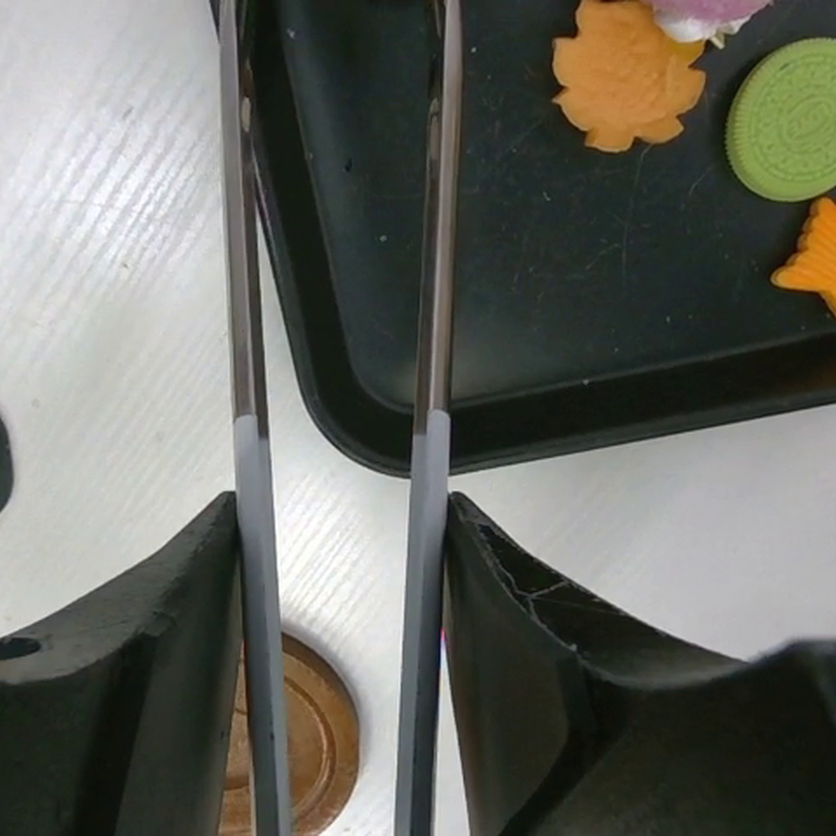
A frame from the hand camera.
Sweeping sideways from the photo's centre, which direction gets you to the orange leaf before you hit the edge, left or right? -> right
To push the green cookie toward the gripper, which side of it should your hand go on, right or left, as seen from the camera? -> right
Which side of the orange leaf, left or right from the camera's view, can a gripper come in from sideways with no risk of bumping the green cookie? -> left
